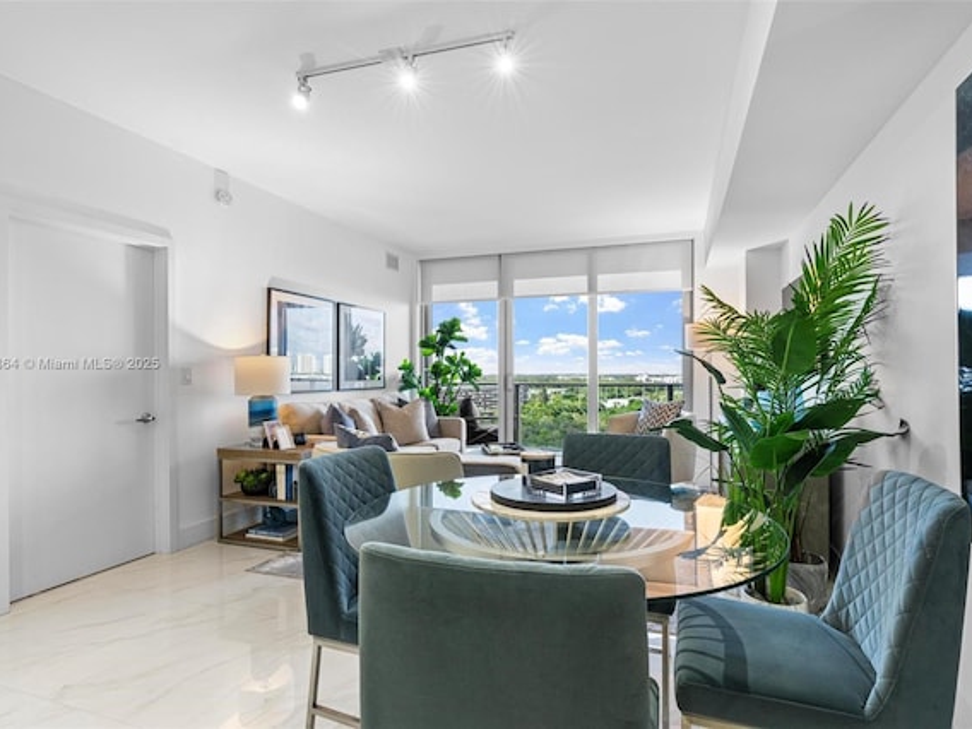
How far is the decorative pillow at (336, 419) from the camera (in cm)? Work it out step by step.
Opposite edges: (322, 423), (354, 423)
Real size ≈ 27.2 cm
Size in pixels = 354 - 322 = 32 px
Focal length ≈ 570 px
Depth = focal length * real size / size in pixels = 570 * 27.2 / 32 = 484.5 cm
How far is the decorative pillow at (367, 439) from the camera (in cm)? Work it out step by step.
Opposite edges: (335, 435), (398, 447)
Real size ≈ 40.4 cm
Size in pixels = sqrt((398 - 335)^2 + (447 - 435)^2) = 64 px
Depth = focal length * real size / size in pixels = 570 * 40.4 / 64 = 359.8 cm
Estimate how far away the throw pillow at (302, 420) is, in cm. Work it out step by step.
Opposite edges: (278, 417), (325, 417)
Real size ≈ 38.6 cm
Size in pixels = 325 - 278 = 47 px
Depth = focal length * real size / size in pixels = 570 * 38.6 / 47 = 468.1 cm
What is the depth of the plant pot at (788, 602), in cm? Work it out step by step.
Opposite edges: (733, 593), (809, 609)
Real size ≈ 32.9 cm
Size in pixels = sqrt((809 - 733)^2 + (609 - 593)^2) = 78 px
Depth = focal length * real size / size in pixels = 570 * 32.9 / 78 = 240.4 cm
